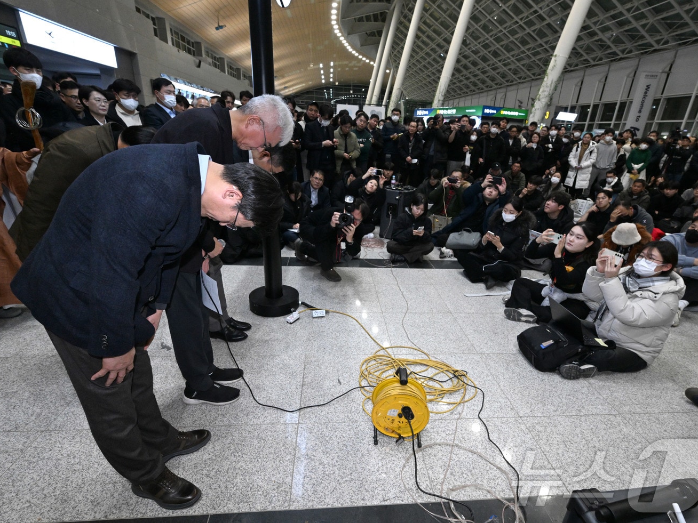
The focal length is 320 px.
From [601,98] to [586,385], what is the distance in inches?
718

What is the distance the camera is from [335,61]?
34.3 m

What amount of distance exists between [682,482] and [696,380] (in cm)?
209

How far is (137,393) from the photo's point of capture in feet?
4.04

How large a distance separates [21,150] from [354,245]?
3143mm

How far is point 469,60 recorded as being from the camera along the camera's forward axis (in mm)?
24699

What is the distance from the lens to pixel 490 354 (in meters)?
2.43

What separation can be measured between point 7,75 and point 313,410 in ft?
24.4

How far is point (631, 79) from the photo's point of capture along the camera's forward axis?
13.4 m

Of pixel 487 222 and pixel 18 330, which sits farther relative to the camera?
pixel 487 222

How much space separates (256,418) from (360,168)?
4.83 m

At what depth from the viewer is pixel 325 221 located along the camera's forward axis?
135 inches

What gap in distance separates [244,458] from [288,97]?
679cm

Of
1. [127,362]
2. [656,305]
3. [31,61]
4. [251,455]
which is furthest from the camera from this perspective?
[31,61]

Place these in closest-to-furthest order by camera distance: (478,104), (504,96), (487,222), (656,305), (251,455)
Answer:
(251,455) → (656,305) → (487,222) → (504,96) → (478,104)

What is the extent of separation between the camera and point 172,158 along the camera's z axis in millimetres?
919

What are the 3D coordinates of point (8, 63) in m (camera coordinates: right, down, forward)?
(-2.89, -1.68, 2.76)

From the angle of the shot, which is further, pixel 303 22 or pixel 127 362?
pixel 303 22

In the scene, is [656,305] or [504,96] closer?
[656,305]

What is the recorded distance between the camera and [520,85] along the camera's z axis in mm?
22642

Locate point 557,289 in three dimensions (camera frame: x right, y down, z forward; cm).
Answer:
(187, 26, 290)

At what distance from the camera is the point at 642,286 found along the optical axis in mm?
2176

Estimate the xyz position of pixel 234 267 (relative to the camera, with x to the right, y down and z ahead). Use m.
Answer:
(-1.30, 0.07, 3.66)
